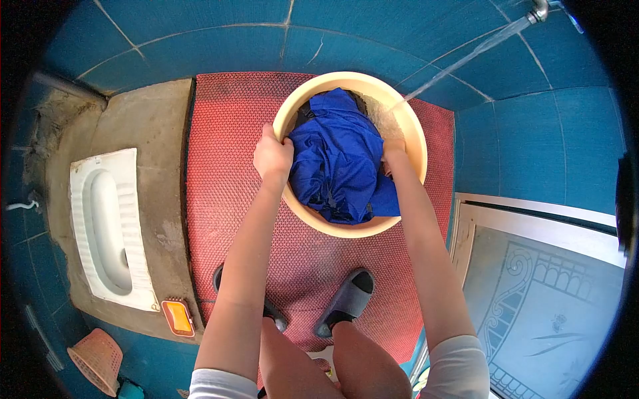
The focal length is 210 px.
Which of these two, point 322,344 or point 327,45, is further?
point 322,344

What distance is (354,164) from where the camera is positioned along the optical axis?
1.354 ft

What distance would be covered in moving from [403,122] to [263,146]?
0.35 meters

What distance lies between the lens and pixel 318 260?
1.838 ft

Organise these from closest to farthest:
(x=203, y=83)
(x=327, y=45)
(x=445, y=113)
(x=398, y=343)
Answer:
(x=327, y=45) < (x=203, y=83) < (x=445, y=113) < (x=398, y=343)

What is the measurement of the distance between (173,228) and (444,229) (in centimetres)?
86.1

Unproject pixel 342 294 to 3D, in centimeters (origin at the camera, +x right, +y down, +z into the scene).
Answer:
(6.7, 26.4, 55.5)

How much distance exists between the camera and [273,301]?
1.772ft

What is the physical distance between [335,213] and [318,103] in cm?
24.2

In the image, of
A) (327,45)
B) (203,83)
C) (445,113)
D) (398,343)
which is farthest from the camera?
(398,343)

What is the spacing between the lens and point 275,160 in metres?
0.34

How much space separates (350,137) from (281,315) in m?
0.53

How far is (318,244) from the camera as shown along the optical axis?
0.55 metres

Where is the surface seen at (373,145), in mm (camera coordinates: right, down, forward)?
(113, -122, 401)

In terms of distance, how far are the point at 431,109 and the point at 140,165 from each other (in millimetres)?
897

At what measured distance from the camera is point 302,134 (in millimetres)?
395

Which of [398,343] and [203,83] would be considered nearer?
[203,83]

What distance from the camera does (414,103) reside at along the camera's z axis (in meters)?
0.56

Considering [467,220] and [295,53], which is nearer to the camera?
[295,53]

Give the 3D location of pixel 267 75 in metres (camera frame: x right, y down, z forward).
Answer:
(-0.132, -0.331, 0.438)

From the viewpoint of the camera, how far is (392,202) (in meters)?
0.43

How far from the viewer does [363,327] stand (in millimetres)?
633

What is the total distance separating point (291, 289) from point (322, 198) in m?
0.30
